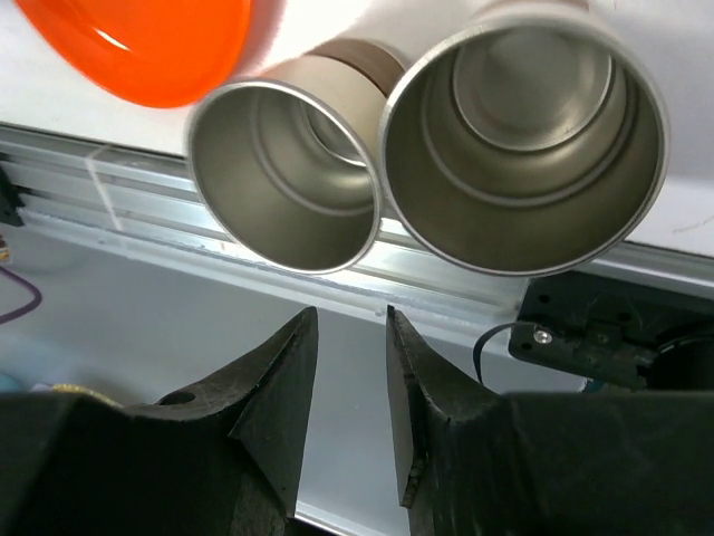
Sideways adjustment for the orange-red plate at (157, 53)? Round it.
left 4 in

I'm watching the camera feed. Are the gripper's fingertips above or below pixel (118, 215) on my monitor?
below

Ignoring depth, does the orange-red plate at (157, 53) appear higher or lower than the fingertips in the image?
higher

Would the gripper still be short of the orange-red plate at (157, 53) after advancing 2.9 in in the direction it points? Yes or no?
yes

